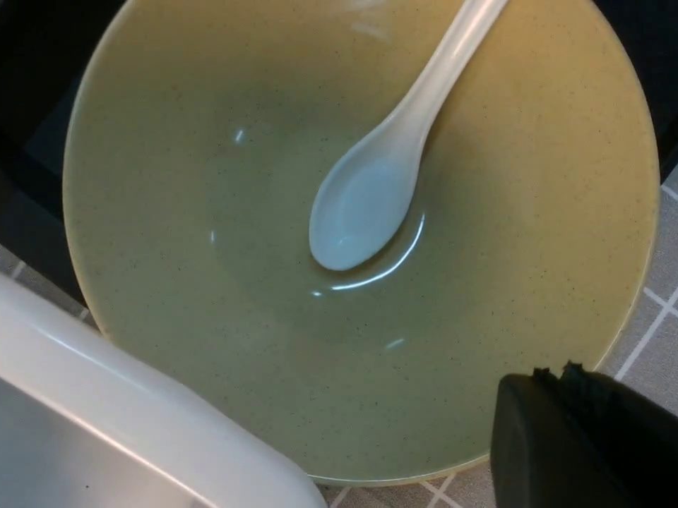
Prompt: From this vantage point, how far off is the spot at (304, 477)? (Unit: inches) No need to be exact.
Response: 7 in

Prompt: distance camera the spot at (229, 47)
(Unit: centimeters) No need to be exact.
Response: 26 cm

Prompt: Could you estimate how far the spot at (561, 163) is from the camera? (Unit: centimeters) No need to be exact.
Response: 26 cm

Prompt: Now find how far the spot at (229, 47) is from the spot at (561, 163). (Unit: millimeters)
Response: 142 mm

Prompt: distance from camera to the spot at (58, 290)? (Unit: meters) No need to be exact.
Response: 0.30 m

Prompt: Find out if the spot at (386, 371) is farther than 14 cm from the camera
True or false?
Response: true

